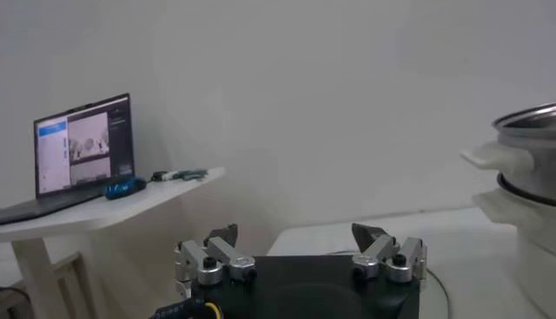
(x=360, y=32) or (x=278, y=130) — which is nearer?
(x=360, y=32)

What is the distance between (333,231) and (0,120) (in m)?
1.12

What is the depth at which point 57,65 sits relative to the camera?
841 millimetres

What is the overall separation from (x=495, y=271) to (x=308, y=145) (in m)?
0.43

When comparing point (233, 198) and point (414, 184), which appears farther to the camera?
point (233, 198)

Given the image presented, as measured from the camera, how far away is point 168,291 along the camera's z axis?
0.89 m

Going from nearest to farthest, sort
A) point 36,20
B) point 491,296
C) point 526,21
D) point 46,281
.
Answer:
1. point 491,296
2. point 526,21
3. point 46,281
4. point 36,20

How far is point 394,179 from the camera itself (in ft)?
2.22

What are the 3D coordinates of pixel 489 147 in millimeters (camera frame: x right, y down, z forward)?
(242, -17, 327)

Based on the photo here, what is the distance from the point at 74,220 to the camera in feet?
1.24

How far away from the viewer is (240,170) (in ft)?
2.50

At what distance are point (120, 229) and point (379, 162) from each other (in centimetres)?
79.1

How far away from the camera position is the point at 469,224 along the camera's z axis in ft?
1.87

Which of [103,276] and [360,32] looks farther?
[103,276]

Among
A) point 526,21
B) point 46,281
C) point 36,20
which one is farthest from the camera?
point 36,20

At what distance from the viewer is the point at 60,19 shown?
811 millimetres

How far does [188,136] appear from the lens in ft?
2.56

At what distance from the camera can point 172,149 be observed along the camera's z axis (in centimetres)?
79.9

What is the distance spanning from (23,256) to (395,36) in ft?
3.06

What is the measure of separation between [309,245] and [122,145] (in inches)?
20.16

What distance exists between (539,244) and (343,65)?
491mm

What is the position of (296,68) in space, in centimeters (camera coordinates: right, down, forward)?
(3.8, -22.3, 68.1)

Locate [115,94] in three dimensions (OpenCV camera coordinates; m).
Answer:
(-0.474, -0.193, 0.811)
